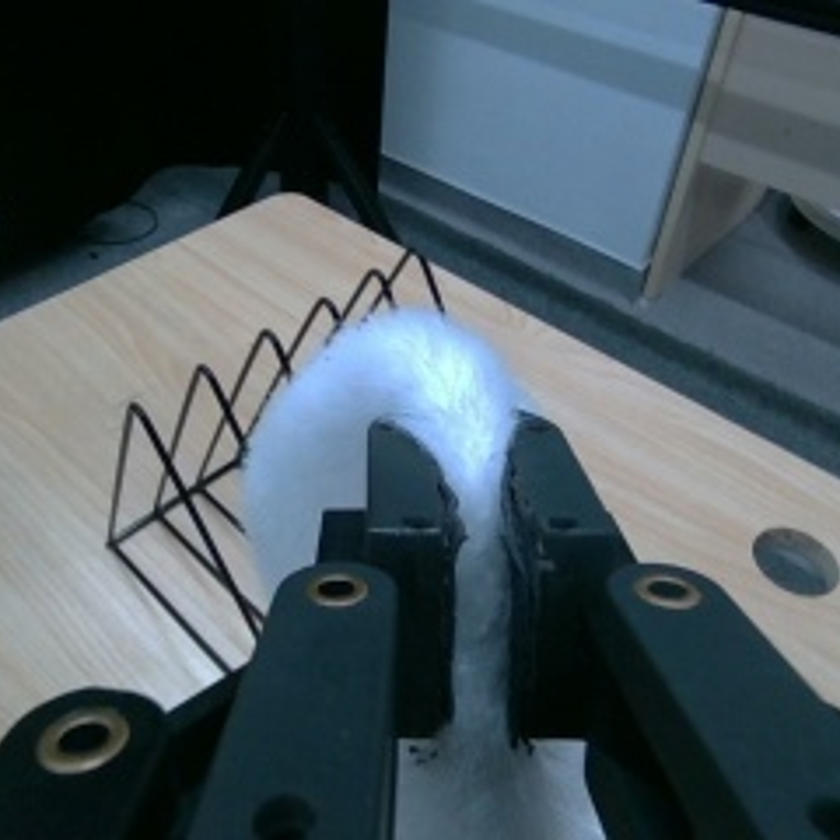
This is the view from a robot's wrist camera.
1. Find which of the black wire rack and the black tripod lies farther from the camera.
The black tripod.
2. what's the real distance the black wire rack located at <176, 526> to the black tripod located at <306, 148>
52.8 inches.
